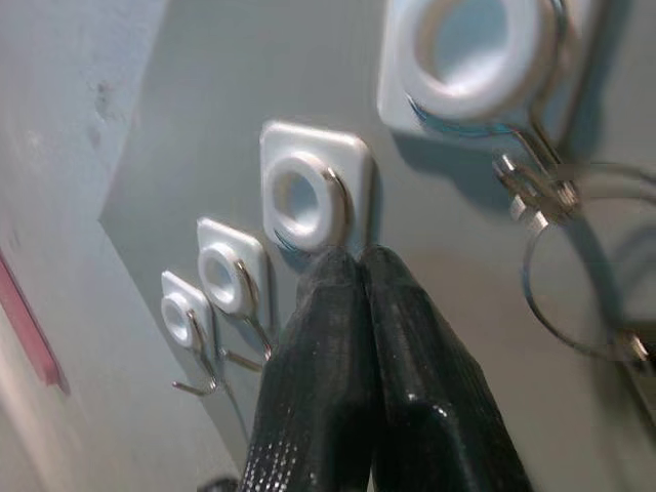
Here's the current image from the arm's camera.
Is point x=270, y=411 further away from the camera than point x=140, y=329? No.
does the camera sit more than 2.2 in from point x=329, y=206 Yes.
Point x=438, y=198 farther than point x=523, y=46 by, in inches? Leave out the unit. 1.1
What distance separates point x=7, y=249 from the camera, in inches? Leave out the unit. 20.5
